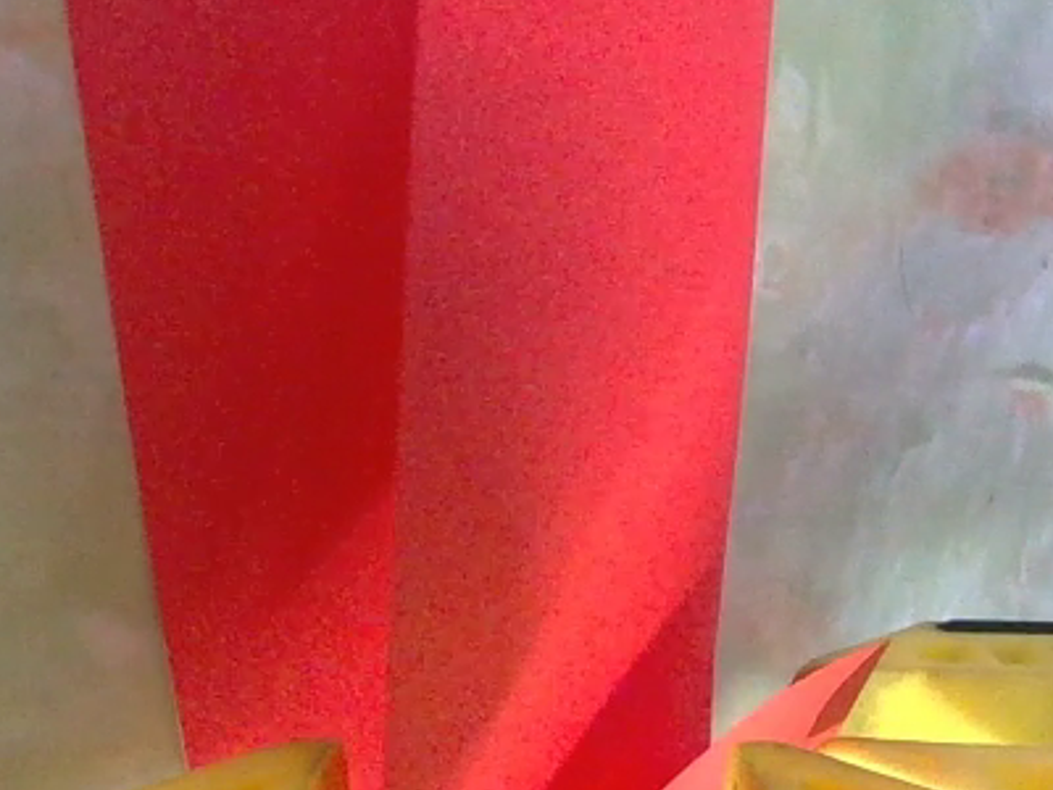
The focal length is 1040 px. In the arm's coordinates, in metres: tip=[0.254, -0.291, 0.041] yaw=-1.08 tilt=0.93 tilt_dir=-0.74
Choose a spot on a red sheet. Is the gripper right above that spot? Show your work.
Red sheet: at (448, 446)
Where the gripper would land: (334, 640)
Error right in the picture ≈ 0.017 m
Error up in the picture ≈ 0.018 m
Picture right, in the arm's axes = (cos(yaw), sin(yaw)) = (cos(-1.08), sin(-1.08)) = (0.471, -0.882)
Picture up, in the arm's axes = (-sin(yaw), cos(yaw)) = (0.882, 0.471)
Move = error right × picture right + error up × picture up = 0.017 × (0.471, -0.882) + 0.018 × (0.882, 0.471) = (0.024, -0.007) m
Goal = tip + move = (0.254, -0.291) + (0.024, -0.007) = (0.278, -0.298) m
Length of the move = √(0.024² + (-0.007)²) = 0.025 m
Lined up (within 0.02 m)? 0.025 ≥ 0.02, so no
